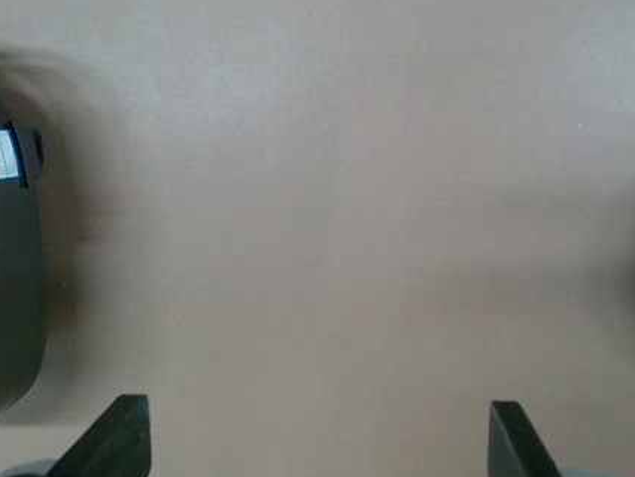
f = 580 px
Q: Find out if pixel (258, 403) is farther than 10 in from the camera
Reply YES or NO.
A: YES.
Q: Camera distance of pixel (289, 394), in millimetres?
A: Roughly 648 mm.
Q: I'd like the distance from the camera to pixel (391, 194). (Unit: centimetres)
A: Roughly 59.3 cm.
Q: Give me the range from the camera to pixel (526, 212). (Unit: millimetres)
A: Roughly 582 mm.
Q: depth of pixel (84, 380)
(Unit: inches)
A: Roughly 26.4 in.
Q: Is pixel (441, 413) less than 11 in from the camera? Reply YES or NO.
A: NO.
